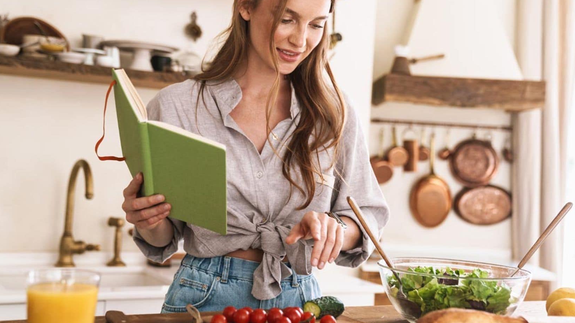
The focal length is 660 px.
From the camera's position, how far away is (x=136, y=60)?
269cm

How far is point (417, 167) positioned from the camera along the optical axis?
3.49 m

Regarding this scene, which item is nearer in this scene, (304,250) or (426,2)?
(304,250)

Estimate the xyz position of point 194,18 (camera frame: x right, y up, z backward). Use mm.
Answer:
(-410, 630, -2922)

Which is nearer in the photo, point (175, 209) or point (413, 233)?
point (175, 209)

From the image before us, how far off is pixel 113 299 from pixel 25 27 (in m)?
1.16

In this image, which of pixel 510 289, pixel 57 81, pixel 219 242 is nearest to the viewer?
pixel 510 289

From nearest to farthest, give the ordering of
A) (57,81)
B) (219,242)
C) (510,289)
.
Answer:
(510,289) < (219,242) < (57,81)

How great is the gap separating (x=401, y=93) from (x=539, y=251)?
1141 mm

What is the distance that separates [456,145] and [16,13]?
2232 millimetres

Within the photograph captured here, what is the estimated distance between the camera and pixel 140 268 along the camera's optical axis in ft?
9.18

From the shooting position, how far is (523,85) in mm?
3250

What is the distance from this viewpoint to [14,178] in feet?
8.86

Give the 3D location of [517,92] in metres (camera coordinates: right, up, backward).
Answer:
(1.14, 0.34, -3.25)

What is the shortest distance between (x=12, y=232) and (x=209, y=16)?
4.06ft

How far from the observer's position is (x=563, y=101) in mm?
3419

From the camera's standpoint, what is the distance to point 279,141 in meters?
1.57

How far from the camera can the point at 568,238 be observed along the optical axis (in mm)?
3583

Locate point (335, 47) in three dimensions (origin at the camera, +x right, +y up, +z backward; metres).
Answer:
(0.22, 0.53, -3.04)

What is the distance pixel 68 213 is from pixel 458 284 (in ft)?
6.29

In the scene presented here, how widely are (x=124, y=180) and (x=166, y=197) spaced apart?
5.40 feet

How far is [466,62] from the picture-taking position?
11.0 feet

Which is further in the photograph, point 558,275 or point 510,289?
point 558,275
